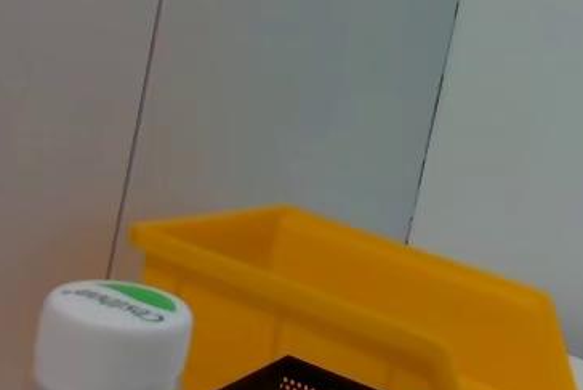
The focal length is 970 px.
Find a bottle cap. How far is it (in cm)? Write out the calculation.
Position in the image: (111, 344)
Edge pixels: (39, 333), (186, 355)
Apparent size = sqrt((186 - 39)^2 + (355 - 333)^2) = 149 px
True size: about 3.1 cm
Distance = focal length * true size / apparent size = 970 * 3.1 / 149 = 20.2 cm
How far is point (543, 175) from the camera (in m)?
0.91
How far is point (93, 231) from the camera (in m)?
0.56
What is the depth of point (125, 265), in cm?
58.7
